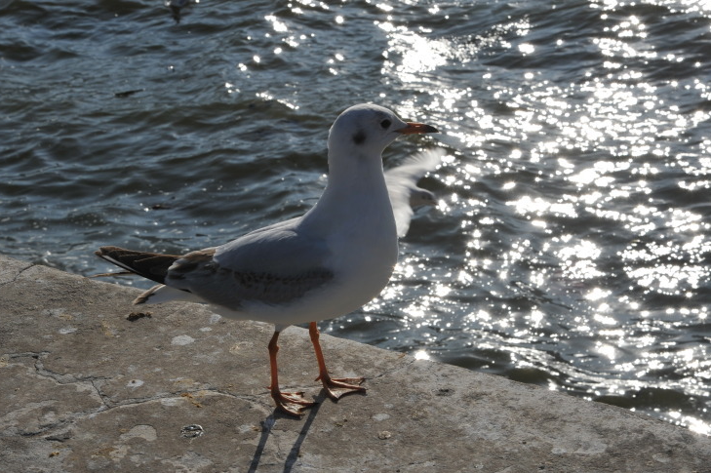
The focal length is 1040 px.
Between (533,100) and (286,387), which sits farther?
(533,100)

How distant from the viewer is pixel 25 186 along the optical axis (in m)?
8.05

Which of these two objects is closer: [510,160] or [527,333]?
[527,333]

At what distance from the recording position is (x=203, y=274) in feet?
13.1

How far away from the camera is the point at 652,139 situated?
803 cm

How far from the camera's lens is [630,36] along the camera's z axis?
985cm

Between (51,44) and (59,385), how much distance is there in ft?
25.3

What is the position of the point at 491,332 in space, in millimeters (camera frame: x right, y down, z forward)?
(782, 552, 6001)

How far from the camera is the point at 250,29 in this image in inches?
430

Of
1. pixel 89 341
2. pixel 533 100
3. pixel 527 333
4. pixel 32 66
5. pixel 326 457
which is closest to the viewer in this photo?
pixel 326 457

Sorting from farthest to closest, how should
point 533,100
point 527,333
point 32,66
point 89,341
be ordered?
1. point 32,66
2. point 533,100
3. point 527,333
4. point 89,341

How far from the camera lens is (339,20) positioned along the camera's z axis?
10.9 meters

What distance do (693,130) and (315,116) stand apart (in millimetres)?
3069

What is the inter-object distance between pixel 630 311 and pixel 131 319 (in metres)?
3.02

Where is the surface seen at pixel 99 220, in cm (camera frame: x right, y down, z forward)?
(-183, -11, 745)

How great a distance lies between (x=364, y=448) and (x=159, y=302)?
103cm

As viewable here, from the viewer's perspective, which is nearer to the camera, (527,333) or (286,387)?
(286,387)

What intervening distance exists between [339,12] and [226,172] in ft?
11.8

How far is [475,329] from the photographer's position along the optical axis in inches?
238

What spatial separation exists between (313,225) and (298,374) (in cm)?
69

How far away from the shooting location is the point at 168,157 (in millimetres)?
8455

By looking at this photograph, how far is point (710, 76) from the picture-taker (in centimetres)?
887

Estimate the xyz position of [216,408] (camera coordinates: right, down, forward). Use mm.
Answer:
(-527, 648, 3916)
